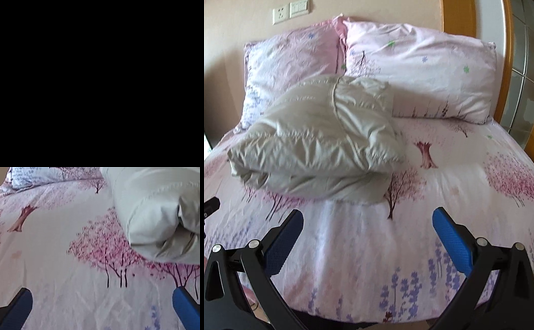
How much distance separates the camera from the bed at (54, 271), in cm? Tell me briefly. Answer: Depth: 23.4 cm.
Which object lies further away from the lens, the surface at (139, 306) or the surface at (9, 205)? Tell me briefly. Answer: The surface at (9, 205), it's more distant.
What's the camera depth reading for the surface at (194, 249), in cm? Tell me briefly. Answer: I'd estimate 17.3 cm.
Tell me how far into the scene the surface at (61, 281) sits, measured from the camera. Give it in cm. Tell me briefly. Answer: Depth: 22.1 cm.
